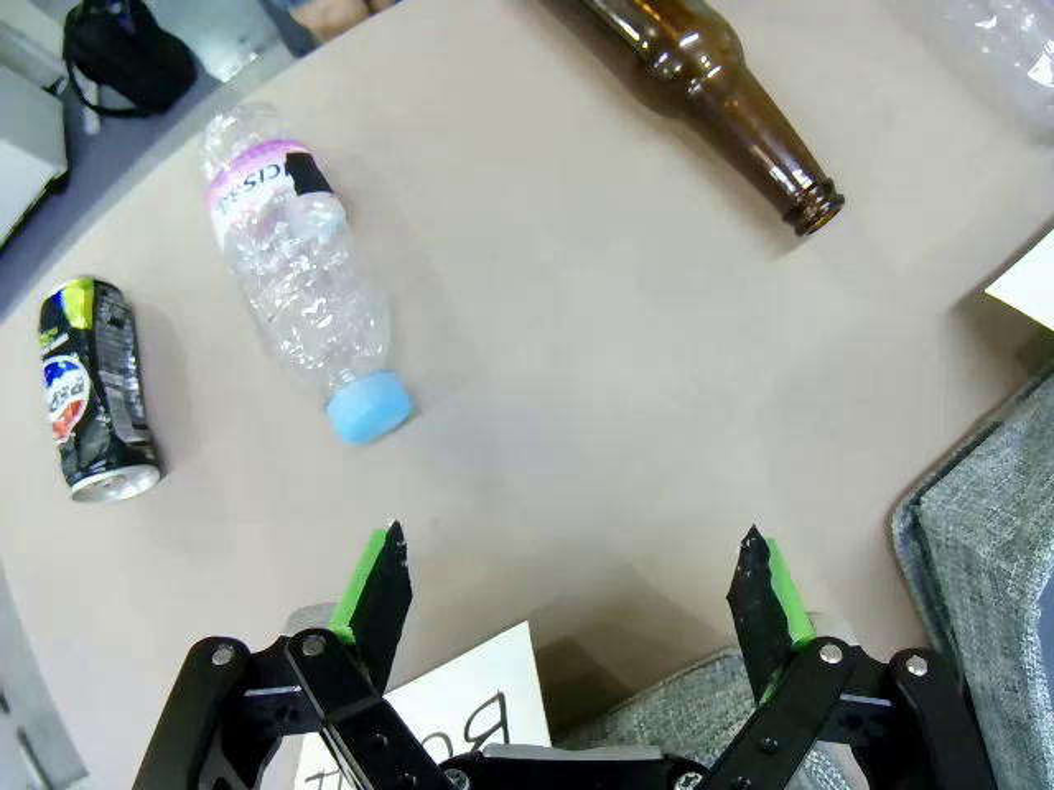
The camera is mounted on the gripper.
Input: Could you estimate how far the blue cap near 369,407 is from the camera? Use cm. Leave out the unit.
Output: 22.2
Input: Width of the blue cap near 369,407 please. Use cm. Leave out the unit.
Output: 3.2
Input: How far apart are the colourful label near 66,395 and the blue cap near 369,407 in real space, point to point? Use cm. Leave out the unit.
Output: 17.1
